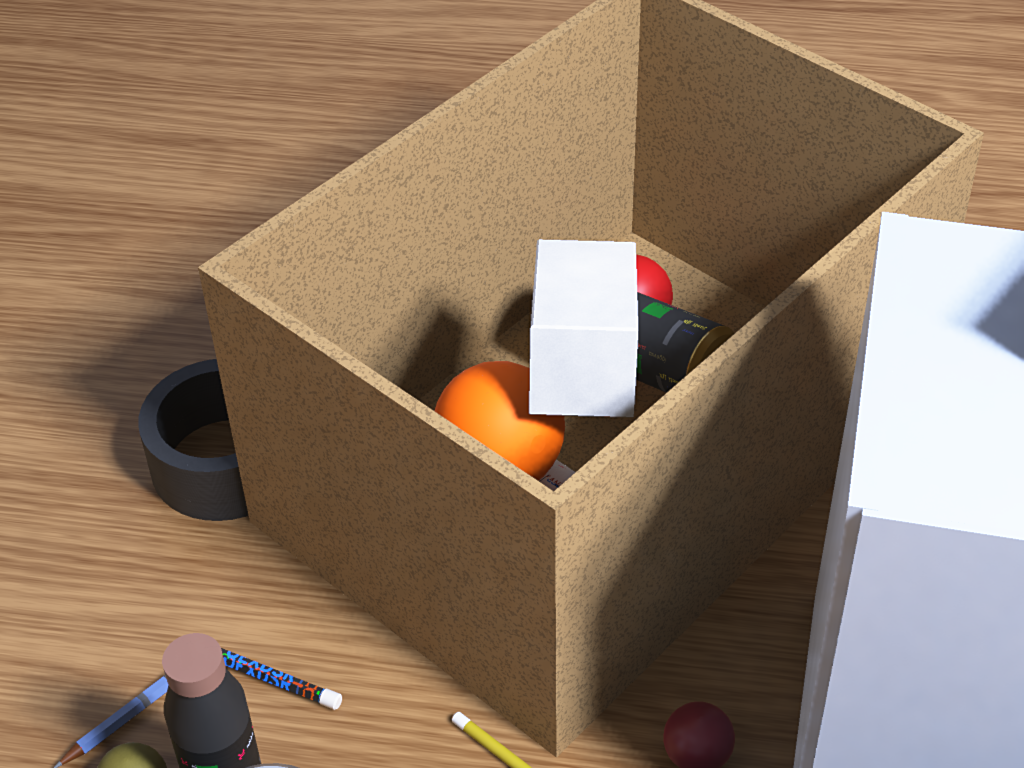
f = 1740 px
By how much does the camera's distance to pixel (x=703, y=605) exceed its distance to the bottle at (x=206, y=707) in mm?

168 mm.

Range to the pencil at (x=282, y=680) in mm?

1015 mm.

Tell me if pixel (x=811, y=164) is farther away than the block at (x=584, y=329). Return a boolean.

True

Pixel (x=338, y=450) is how far from the camera in mm?

958 mm.

When you look at this photo, can you tell me which of the two, pixel (x=610, y=602) or pixel (x=177, y=546), is positioned farther away from the camera that took it?

Pixel (x=177, y=546).

Which is farther away in this picture, pixel (x=617, y=467) or pixel (x=534, y=196)?

Pixel (x=534, y=196).

How far would I have to move to get from the pencil at (x=282, y=680) to the bottle at (x=206, y=707) in a straight line in mm?

137 mm.

Estimate the real-world distance between the block at (x=584, y=329) and pixel (x=177, y=546). (in mm)

333 mm.

